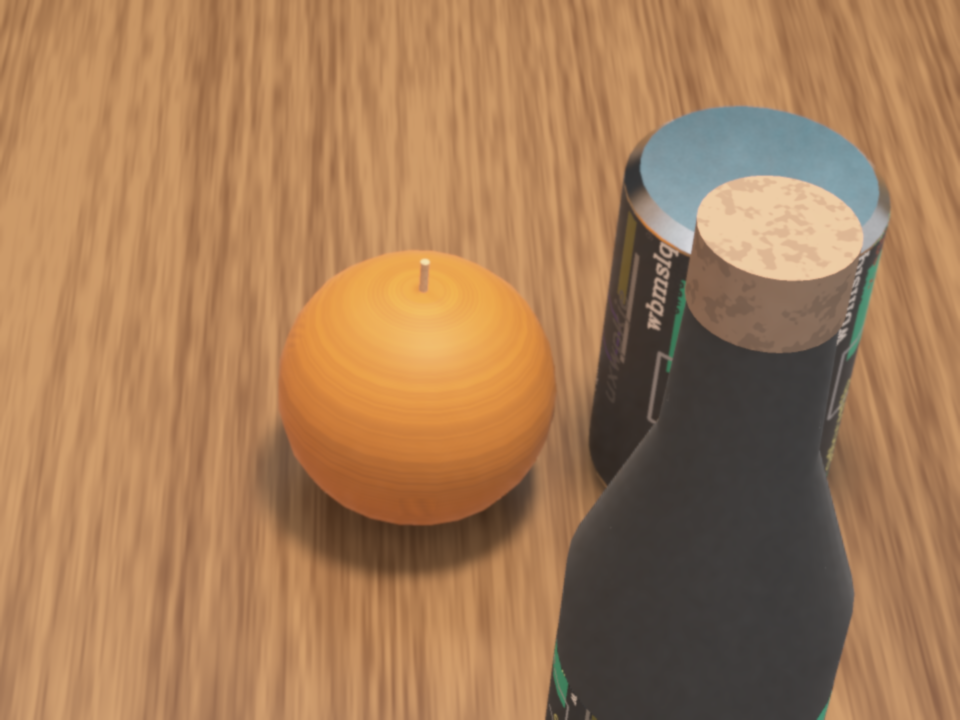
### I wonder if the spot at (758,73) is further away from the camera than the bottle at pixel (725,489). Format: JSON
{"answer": true}

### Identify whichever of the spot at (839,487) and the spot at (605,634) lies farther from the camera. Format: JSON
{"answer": "spot at (839,487)"}

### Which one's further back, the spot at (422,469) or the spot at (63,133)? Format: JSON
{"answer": "spot at (63,133)"}

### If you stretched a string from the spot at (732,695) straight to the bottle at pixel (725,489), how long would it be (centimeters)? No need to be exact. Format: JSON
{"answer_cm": 5}

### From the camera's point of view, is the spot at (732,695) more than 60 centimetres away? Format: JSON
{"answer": false}

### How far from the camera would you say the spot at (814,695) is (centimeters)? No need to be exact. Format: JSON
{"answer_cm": 45}

